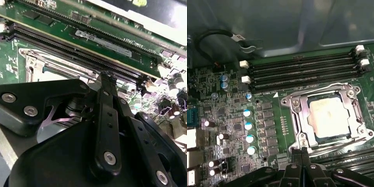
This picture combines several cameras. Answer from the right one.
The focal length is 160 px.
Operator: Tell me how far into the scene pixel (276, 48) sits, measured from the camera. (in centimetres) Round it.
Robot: 20 centimetres
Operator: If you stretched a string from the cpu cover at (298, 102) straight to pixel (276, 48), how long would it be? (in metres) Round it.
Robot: 0.07 metres
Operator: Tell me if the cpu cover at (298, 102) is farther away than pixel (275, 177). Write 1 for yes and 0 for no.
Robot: 1
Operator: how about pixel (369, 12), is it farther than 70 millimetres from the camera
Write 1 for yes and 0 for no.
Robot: 1
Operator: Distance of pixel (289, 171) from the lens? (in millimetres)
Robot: 101 millimetres
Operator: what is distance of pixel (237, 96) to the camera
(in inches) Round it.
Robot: 7 inches
